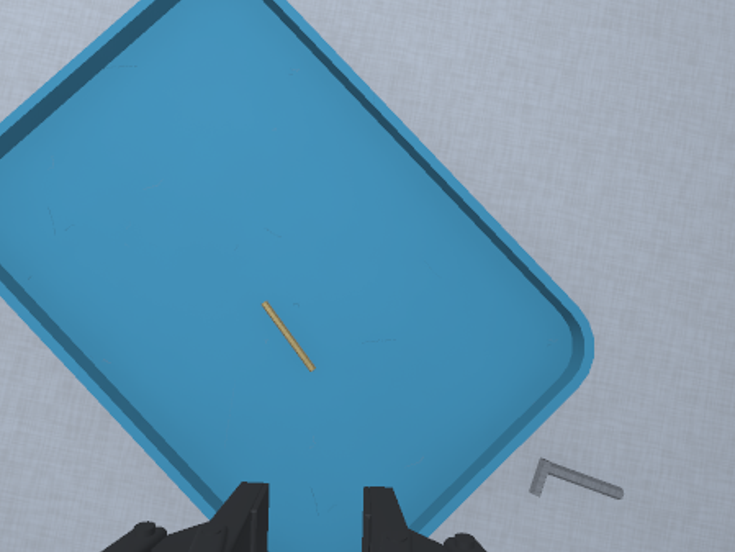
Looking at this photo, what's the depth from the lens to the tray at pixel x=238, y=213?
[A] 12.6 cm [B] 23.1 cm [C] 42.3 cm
B
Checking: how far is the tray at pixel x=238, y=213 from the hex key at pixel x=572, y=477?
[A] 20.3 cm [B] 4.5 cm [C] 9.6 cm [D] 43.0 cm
A
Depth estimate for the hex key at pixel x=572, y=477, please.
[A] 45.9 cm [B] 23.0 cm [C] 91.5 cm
B
